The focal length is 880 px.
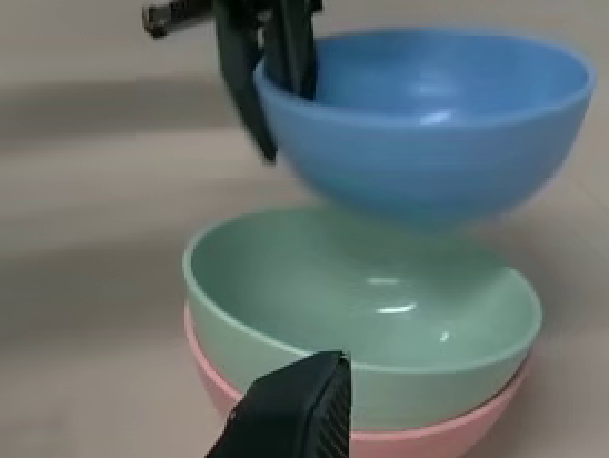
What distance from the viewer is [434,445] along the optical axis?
0.287 meters

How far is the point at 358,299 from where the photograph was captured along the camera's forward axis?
0.375m

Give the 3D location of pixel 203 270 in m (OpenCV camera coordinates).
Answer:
(-0.037, 0.015, 0.330)

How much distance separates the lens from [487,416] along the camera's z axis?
291mm

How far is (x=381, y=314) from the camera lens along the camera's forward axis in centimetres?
37.2

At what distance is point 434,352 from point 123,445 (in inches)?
5.09

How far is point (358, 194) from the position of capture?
0.322 m

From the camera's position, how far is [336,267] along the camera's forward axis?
375mm

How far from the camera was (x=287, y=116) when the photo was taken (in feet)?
1.064

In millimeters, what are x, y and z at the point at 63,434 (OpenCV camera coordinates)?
(-93, 80, 348)

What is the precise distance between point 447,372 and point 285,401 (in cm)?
19.9

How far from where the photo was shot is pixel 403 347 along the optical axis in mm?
365
